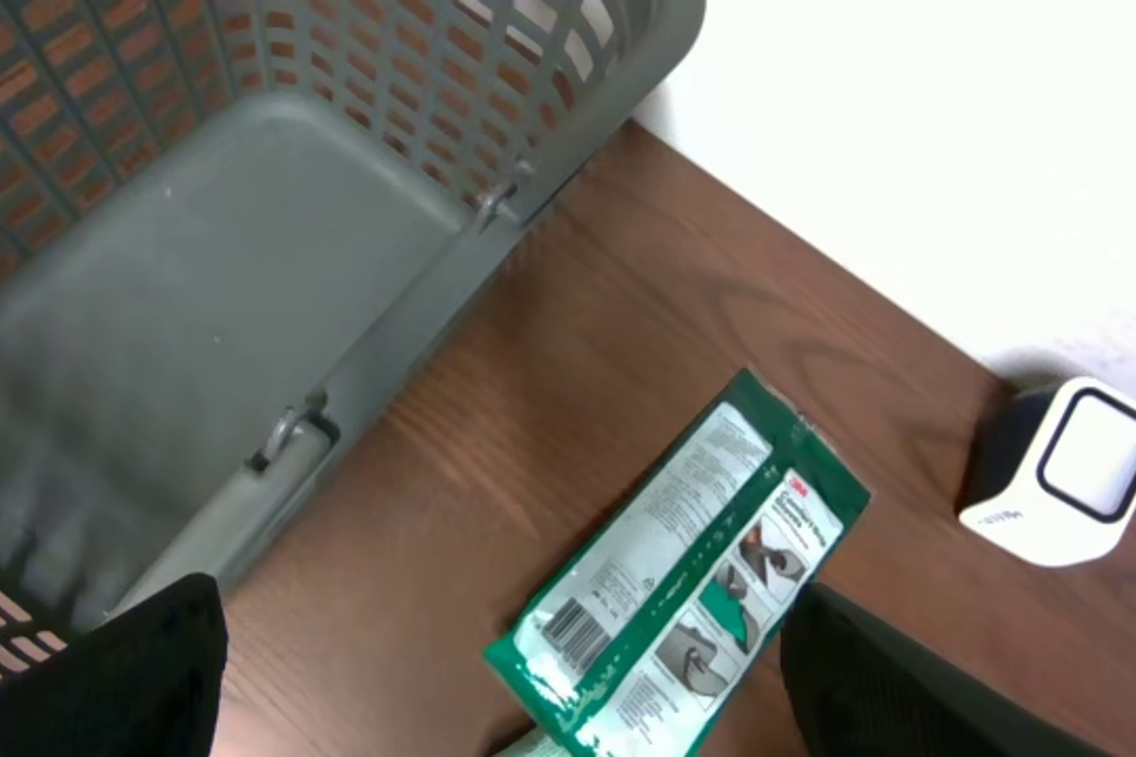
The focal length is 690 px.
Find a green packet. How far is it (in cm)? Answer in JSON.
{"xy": [625, 652], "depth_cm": 42.3}
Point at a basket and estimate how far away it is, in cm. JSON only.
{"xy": [192, 198], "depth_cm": 48.7}
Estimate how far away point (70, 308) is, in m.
0.45
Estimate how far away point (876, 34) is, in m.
0.44
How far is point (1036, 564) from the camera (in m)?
0.53
